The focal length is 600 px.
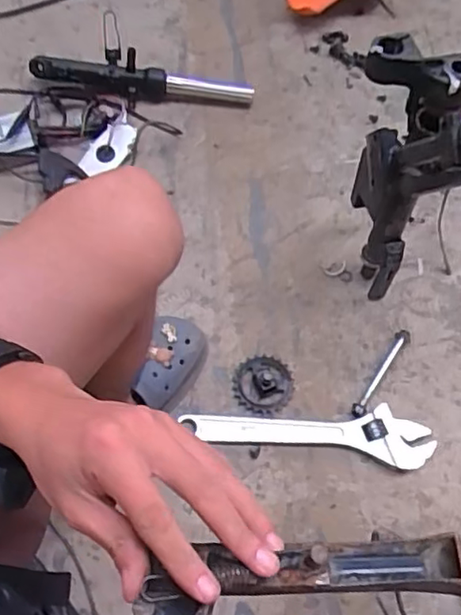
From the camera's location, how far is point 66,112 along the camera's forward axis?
1031mm

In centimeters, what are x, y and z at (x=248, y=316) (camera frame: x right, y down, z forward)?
(2.6, 1.7, 90.6)

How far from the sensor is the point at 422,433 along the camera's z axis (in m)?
0.838

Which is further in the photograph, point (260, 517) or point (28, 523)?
point (28, 523)

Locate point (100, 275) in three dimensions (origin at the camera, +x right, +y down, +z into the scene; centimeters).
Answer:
(-9.1, -2.1, 42.6)

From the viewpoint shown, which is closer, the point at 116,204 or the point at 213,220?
the point at 116,204

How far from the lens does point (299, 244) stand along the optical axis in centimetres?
96.6

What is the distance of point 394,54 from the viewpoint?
0.643 metres

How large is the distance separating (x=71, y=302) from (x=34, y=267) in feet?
0.116

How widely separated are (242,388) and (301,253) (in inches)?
9.41

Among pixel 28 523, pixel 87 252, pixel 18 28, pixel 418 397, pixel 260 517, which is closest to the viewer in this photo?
pixel 260 517

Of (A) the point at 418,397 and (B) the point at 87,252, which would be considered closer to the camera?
(B) the point at 87,252

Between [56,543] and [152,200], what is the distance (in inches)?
20.47

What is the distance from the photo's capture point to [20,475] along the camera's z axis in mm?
356

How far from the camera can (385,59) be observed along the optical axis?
2.114 ft

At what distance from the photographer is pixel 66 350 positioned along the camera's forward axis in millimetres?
445

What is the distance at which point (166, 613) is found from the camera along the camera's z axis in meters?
0.284

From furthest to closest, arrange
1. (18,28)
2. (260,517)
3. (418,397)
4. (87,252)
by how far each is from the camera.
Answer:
(18,28)
(418,397)
(87,252)
(260,517)

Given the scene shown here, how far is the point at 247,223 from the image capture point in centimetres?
96.5

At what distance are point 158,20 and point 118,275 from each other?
2.807 ft

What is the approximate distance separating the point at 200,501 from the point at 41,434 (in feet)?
0.313

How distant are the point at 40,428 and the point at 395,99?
925 mm

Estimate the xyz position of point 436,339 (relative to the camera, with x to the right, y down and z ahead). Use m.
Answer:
(0.310, 0.051, 0.919)
